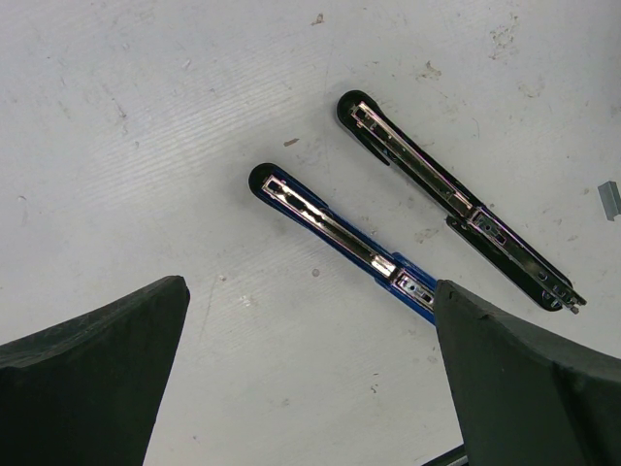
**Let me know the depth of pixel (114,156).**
Approximately 12.5 inches.

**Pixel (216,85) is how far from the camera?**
Approximately 12.4 inches.

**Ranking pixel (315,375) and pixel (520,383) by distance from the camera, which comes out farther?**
Pixel (315,375).

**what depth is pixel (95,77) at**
Approximately 12.0 inches.

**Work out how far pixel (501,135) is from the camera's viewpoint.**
Approximately 13.9 inches.

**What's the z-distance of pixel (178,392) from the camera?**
Approximately 14.5 inches.

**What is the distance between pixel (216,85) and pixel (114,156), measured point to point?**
Approximately 3.7 inches.

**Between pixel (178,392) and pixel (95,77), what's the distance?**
Approximately 10.3 inches.

